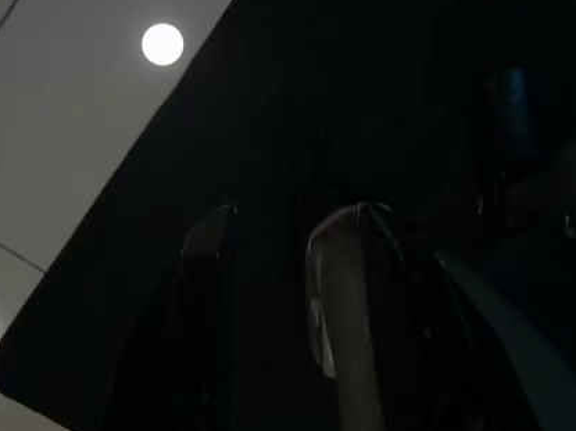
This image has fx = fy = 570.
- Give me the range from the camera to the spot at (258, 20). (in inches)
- It's roughly 24.8 in from the lens.
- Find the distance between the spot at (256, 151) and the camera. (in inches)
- Depth: 25.8 in.
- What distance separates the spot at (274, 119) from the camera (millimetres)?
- I'd estimate 650 mm.
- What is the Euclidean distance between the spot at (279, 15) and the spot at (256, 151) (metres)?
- Estimated: 0.158 m.
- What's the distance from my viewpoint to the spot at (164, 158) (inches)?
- That's 25.5 in.
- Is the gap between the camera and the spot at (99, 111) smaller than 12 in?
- No
